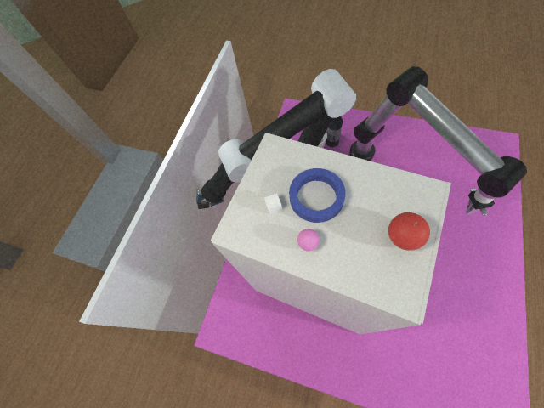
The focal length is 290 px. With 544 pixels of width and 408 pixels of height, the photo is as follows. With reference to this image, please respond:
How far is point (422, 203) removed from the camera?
55.4cm

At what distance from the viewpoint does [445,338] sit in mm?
954

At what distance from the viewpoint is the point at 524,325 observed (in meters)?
0.948

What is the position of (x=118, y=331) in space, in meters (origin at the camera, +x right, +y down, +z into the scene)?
(-0.965, 0.799, 1.855)

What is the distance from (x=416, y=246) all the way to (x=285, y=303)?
2.173ft

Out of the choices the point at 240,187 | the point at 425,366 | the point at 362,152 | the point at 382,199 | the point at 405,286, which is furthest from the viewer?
the point at 362,152

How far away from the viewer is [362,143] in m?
1.151

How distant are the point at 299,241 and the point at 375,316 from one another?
0.711 ft

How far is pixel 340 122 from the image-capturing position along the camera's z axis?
1180 millimetres

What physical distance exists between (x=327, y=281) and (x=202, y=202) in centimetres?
69.2

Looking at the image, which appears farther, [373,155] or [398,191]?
[373,155]

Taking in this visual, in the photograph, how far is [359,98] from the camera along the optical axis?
8.077ft

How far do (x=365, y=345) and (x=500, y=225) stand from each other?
67.1 centimetres

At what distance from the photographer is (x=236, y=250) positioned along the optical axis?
1.808 ft

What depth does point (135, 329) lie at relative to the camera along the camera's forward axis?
1.849m

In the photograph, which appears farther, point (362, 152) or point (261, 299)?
point (362, 152)

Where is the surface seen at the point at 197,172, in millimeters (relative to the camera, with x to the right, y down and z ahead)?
(-315, -135, 1248)
